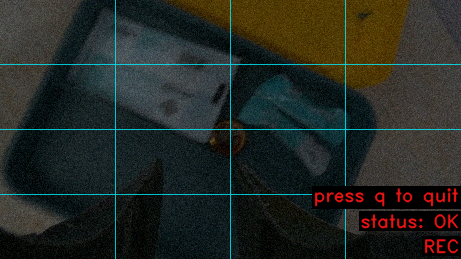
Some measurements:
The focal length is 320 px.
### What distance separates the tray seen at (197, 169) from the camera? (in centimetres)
~22.7 cm

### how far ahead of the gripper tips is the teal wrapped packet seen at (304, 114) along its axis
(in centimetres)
~7.2 cm

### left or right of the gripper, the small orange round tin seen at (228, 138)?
right

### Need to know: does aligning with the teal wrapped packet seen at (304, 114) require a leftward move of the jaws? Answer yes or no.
no

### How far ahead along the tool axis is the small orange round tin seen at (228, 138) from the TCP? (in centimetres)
~5.6 cm

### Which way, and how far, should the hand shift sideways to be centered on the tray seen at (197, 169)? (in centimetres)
0.2 cm to the left

